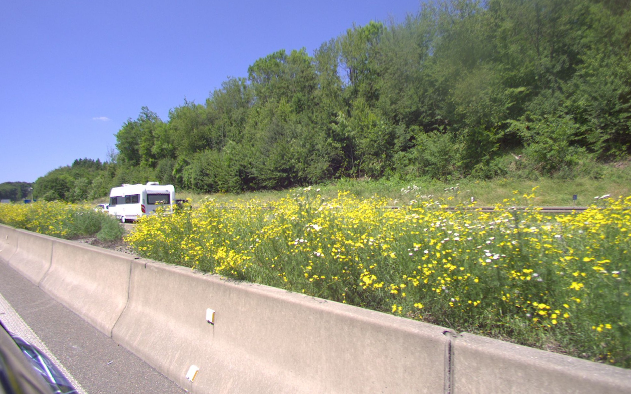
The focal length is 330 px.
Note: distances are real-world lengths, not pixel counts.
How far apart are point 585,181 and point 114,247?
26.0 metres

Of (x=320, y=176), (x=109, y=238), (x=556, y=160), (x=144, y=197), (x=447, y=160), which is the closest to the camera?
(x=109, y=238)

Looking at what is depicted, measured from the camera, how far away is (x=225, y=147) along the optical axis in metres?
58.1

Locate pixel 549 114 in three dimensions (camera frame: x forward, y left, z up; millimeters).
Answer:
(28184, -19372, 6636)

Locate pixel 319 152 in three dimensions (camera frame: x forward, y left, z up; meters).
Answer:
(40.53, -0.39, 5.18)

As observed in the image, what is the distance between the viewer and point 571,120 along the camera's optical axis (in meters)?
26.9

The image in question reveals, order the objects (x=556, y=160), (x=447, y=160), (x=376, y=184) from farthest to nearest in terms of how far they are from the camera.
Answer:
1. (x=376, y=184)
2. (x=447, y=160)
3. (x=556, y=160)

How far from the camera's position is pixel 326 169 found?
1530 inches

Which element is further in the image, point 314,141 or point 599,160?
point 314,141

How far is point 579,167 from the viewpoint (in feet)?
77.2

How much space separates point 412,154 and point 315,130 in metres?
15.3

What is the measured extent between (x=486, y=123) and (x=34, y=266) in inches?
1318

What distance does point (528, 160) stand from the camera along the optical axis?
82.4 ft

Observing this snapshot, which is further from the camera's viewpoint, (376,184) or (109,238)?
(376,184)

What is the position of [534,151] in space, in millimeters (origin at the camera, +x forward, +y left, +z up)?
(25371, -16373, 3318)

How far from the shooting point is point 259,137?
148 feet

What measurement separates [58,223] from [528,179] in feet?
90.8

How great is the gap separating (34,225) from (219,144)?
55.9 meters

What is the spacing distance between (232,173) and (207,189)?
294 inches

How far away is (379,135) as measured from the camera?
114 feet

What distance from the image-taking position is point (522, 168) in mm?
28418

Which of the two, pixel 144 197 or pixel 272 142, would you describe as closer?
pixel 144 197

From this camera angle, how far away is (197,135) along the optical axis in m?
59.3
